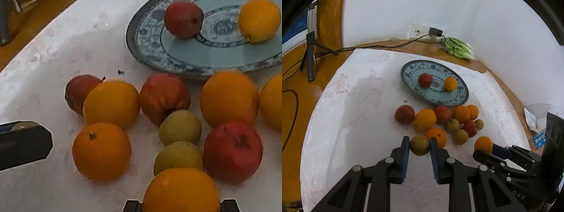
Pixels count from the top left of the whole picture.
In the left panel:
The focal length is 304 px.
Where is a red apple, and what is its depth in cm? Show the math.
Position in the image: (184, 19)
Edge pixels: (164, 14), (202, 25)
Size in the image = √((202 − 164)² + (25 − 14)²) = 40 px
True size ≈ 3.2 cm
Distance from the camera = focal length × true size ÷ size in the image = 304 × 3.2 ÷ 40 = 24.3 cm
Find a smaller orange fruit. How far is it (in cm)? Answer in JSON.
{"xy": [260, 20], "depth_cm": 20.5}
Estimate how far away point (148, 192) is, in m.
0.11
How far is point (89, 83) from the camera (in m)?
0.21
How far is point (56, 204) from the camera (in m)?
0.18
